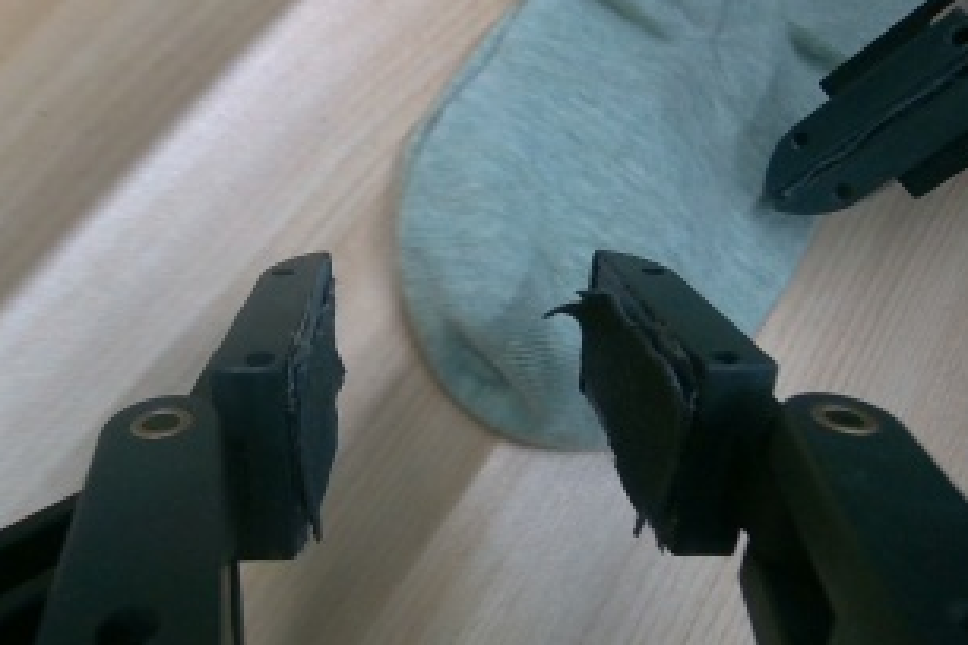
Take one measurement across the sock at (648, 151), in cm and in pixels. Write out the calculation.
True size ≈ 7.8 cm
Opposite edges: (475, 61), (806, 233)
Size in the image = √((806 − 475)² + (233 − 61)²) = 373 px
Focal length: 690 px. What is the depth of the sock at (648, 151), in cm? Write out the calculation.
Distance = focal length × true size ÷ size in the image = 690 × 7.8 ÷ 373 = 14.4 cm
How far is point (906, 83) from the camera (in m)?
0.118
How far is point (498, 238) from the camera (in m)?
0.122
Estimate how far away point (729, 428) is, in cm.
7.6
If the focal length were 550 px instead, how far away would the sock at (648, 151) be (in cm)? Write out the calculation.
Distance = focal length × true size ÷ size in the image = 550 × 7.8 ÷ 373 = 11.5 cm
